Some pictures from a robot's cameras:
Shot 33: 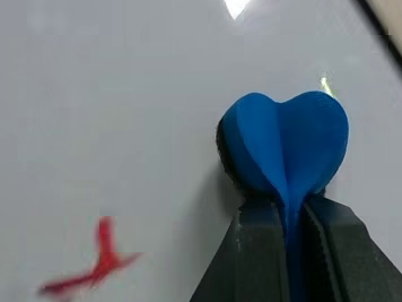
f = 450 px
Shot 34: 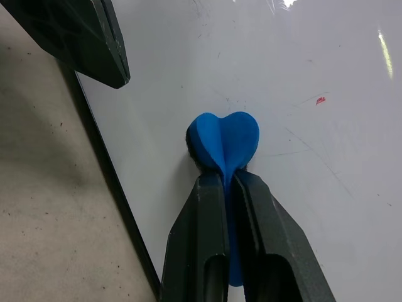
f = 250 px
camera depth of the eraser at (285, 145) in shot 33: 106 mm.
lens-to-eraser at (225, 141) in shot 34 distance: 105 mm.
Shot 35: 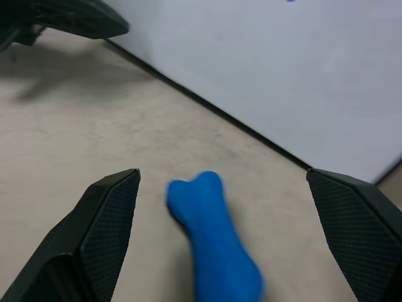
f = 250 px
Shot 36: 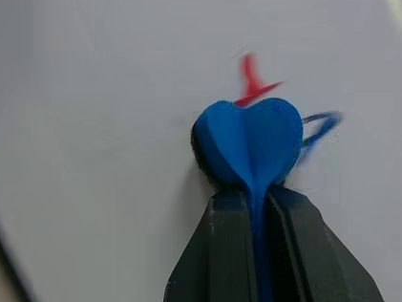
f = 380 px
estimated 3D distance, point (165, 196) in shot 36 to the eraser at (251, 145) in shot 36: 34 mm.
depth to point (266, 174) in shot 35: 197 mm.
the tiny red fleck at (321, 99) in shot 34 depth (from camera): 112 mm.
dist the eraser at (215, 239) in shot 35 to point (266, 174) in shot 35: 87 mm.
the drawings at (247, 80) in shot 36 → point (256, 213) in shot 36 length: 49 mm.
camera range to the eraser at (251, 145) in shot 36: 105 mm.
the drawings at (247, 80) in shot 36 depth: 123 mm.
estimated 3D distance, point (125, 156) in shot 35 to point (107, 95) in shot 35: 76 mm.
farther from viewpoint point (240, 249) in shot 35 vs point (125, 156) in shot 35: Point (125, 156) in shot 35.
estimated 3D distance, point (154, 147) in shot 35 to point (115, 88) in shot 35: 81 mm.
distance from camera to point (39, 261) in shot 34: 97 mm.
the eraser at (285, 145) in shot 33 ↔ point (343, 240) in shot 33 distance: 37 mm.
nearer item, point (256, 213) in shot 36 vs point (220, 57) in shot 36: Point (256, 213) in shot 36.
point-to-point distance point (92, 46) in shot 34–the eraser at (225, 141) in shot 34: 62 mm.
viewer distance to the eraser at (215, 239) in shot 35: 128 mm.
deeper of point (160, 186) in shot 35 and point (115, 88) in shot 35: Point (115, 88) in shot 35.
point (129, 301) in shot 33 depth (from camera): 106 mm.
